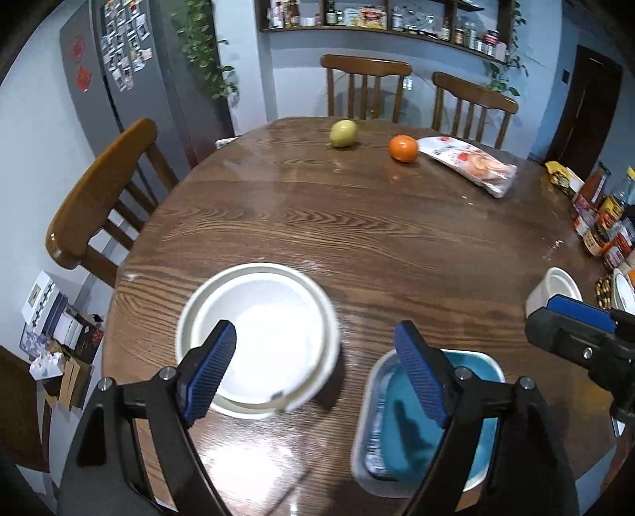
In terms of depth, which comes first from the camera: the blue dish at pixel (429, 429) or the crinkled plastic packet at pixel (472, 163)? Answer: the blue dish
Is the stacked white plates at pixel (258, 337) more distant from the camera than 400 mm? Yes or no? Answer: no
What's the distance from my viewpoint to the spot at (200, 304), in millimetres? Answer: 203 mm
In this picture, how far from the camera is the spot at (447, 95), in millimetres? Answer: 970 mm
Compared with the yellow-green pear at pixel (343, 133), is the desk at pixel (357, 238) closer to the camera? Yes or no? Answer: yes
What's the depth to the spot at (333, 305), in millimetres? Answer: 262 mm
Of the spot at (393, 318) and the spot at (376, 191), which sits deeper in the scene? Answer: the spot at (376, 191)
